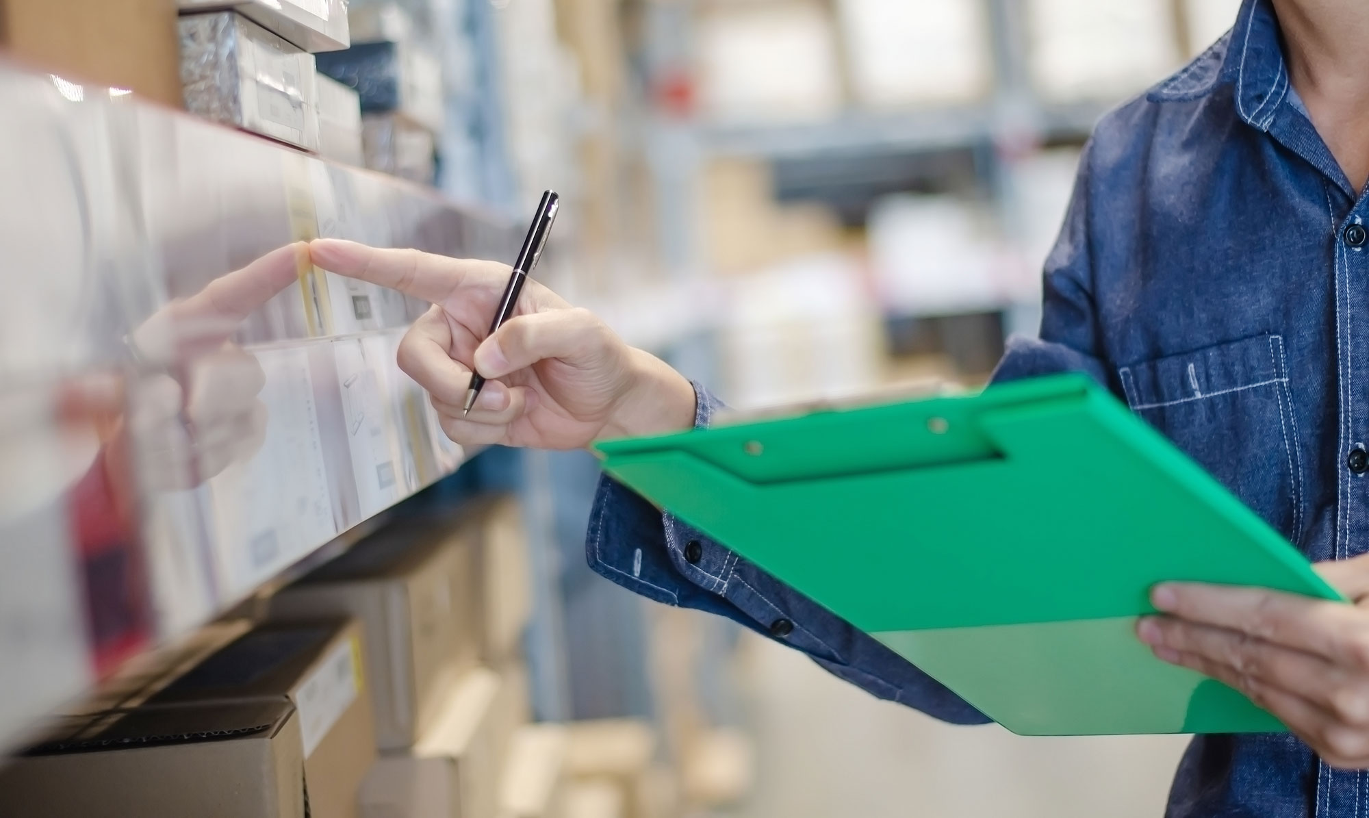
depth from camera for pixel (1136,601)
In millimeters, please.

I'd estimate 924 millimeters.

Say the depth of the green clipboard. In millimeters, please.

Depth: 883 millimeters.

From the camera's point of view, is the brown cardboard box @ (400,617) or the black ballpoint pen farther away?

Looks like the brown cardboard box.

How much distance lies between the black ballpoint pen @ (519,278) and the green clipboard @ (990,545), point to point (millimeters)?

Just about 304 millimeters.

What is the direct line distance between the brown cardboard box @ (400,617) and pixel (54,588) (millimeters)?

Around 514 millimeters.

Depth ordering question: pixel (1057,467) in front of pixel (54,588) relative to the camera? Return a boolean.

false

